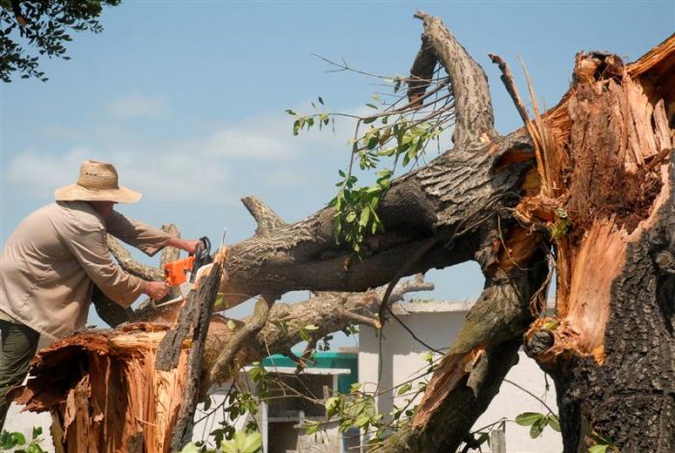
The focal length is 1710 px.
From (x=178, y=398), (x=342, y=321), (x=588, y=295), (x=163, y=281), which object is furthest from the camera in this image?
(x=342, y=321)

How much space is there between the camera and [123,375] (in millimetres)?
9156

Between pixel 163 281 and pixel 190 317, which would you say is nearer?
pixel 190 317

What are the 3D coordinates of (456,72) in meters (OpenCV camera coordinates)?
(0.75, -0.97, 10.74)

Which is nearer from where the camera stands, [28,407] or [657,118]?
[657,118]

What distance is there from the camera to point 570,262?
7.55 m

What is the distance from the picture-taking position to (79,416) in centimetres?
941

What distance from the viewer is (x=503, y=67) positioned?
8.11 meters

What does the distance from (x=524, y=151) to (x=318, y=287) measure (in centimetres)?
223

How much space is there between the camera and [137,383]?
8906 mm

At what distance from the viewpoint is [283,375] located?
18.9 meters

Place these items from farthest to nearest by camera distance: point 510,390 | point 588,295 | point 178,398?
point 510,390, point 178,398, point 588,295

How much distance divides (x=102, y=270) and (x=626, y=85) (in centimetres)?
407

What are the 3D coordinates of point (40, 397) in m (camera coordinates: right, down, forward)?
(-1.66, 0.95, 9.52)

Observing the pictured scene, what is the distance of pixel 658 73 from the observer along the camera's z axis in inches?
312

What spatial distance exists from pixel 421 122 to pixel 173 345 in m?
2.39

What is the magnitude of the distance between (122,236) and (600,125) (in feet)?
16.4

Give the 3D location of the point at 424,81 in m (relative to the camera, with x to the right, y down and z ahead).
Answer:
(0.58, -0.96, 11.30)

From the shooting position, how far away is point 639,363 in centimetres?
668

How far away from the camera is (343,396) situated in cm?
955

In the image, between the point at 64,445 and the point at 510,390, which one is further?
the point at 510,390

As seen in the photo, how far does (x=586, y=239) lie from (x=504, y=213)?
0.81 m

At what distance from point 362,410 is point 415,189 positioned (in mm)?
1587
